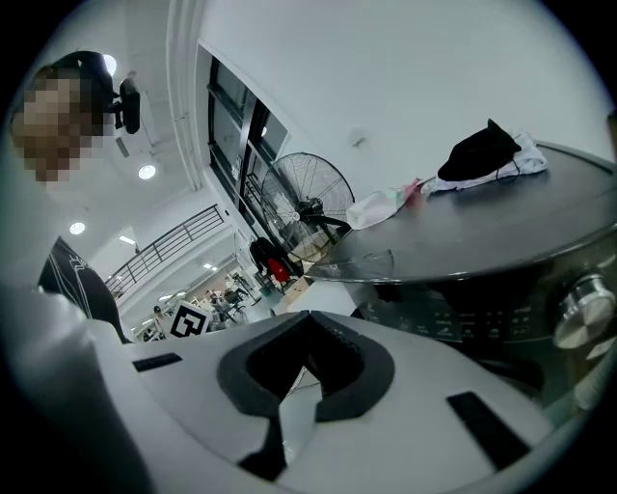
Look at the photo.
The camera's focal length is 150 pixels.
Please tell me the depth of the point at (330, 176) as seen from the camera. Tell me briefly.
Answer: 0.79 m or so.
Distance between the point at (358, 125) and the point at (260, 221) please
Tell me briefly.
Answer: About 3.22 m apart.
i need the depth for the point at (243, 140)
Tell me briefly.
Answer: The depth is 1.94 m.
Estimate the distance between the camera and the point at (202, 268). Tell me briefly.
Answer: 4.61 m, roughly.
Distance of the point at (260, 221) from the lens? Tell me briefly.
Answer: Around 3.53 m.
